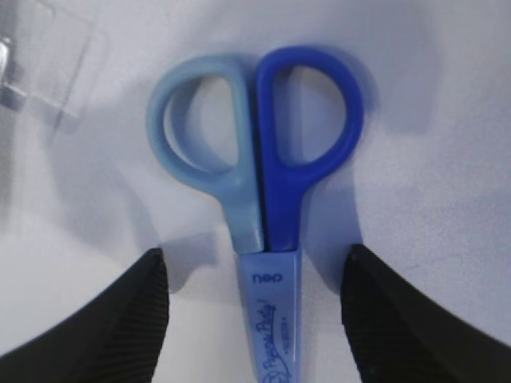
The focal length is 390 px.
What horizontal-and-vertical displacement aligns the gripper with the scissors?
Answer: 0.2 cm to the right; 2.4 cm up
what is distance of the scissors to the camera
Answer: 10.8 cm
